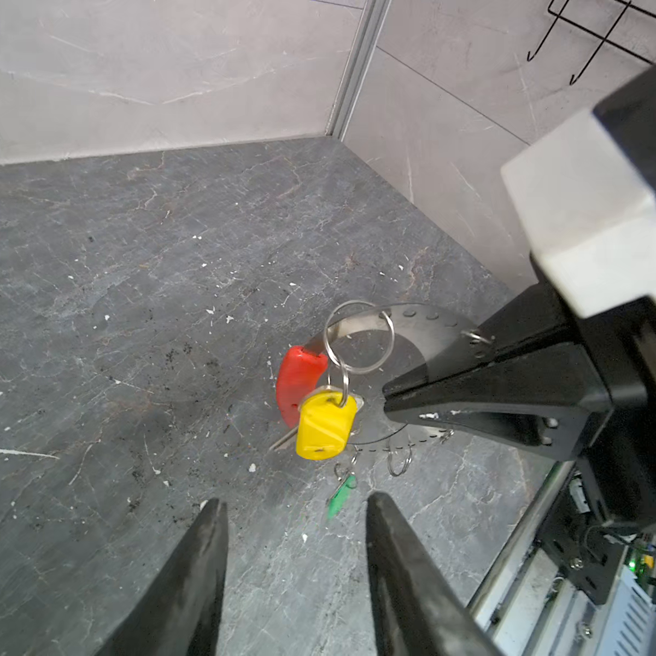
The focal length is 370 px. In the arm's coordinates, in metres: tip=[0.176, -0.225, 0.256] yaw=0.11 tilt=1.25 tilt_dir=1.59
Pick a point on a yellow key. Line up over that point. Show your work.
Yellow key: pixel (326, 425)
Spot straight below the gripper: (206, 632)
Error right in the image ≈ 0.021 m
Error up in the image ≈ 0.043 m
Image right, in the arm's axes = (cos(yaw), sin(yaw)) = (cos(0.11), sin(0.11)) = (0.994, 0.110)
Image up, in the arm's axes = (-sin(yaw), cos(yaw)) = (-0.110, 0.994)
Move = error right × image right + error up × image up = 0.021 × (0.994, 0.110) + 0.043 × (-0.110, 0.994) = (0.016, 0.045) m
Target = tip + move = (0.176, -0.225) + (0.016, 0.045) = (0.192, -0.180) m
Distance to move = √(0.016² + 0.045²) = 0.048 m
Lined up already (within 0.02 m)? 0.048 ≥ 0.02, so no
